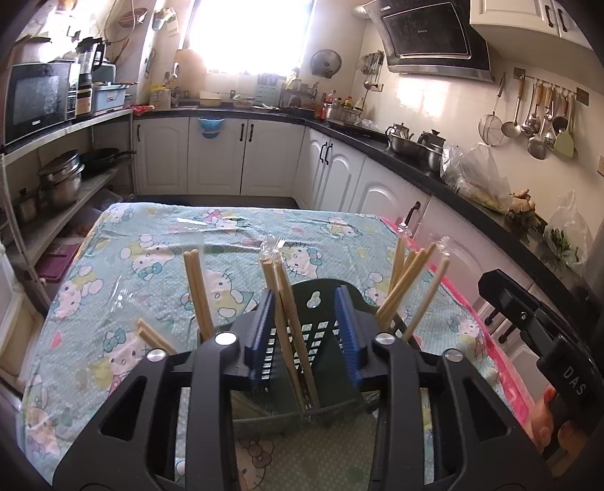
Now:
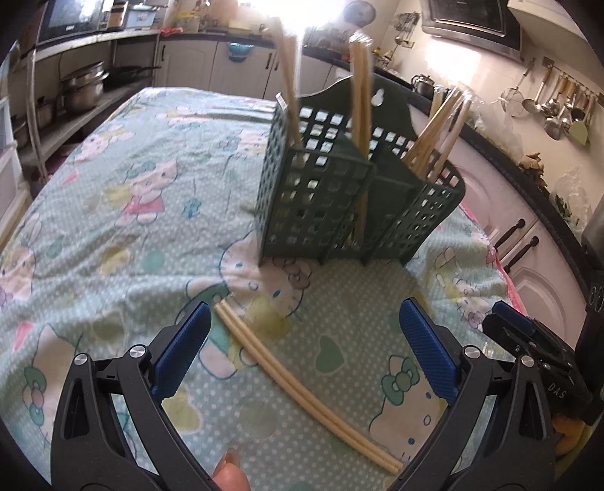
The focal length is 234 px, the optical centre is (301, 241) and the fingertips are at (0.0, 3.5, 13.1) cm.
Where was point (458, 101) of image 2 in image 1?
[432, 255]
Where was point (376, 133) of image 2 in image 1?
[321, 326]
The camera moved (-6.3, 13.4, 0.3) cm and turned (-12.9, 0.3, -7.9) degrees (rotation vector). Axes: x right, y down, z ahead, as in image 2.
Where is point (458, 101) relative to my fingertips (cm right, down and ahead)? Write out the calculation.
Match in image 1: (432, 255)
Lens distortion: too large to triangulate
Depth by eye ≈ 17.0 cm
Right of the camera ≈ 16.5 cm
Down from the camera ≈ -14.7 cm
Offset = (right, down, depth) - fingertips = (16.5, -14.7, 17.0) - (0.0, 3.5, 13.1) = (16.5, -18.2, 3.9) cm
Between the fingers? no
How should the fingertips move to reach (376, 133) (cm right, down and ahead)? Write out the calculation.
Match in image 1: (321, 326)
Lens distortion: too large to triangulate
Depth by eye ≈ 19.8 cm
Right of the camera ≈ 7.2 cm
Down from the camera ≈ -10.3 cm
Offset = (right, down, depth) - fingertips = (7.2, -10.3, 19.8) - (0.0, 3.5, 13.1) = (7.2, -13.8, 6.7) cm
Between the fingers? no
